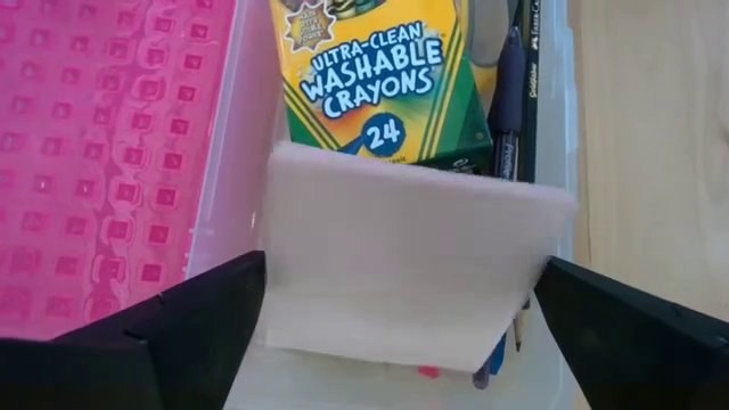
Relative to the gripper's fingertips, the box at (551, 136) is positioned 6 centimetres right, 3 centimetres up and 5 centimetres forward.
